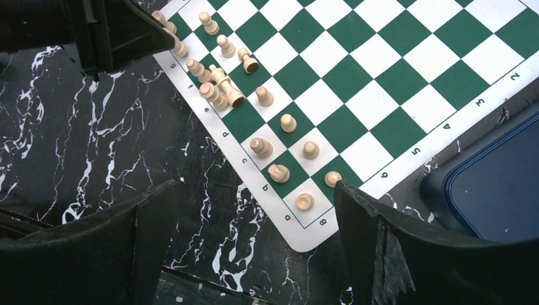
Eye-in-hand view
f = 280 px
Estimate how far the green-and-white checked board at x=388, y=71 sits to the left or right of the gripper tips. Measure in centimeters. Something like 12.8 centimeters right.
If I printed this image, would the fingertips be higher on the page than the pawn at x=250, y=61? No.
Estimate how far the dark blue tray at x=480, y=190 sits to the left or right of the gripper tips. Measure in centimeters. Something like 19.6 centimeters right.
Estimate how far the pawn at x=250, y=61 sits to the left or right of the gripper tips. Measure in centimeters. Something like 1.1 centimeters left.
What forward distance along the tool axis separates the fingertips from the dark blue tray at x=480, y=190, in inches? 1.8 inches more.
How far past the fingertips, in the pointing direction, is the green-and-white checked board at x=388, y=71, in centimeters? I'd say 15.7 centimeters.
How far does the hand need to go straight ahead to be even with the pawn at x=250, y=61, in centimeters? Approx. 18.2 centimeters.
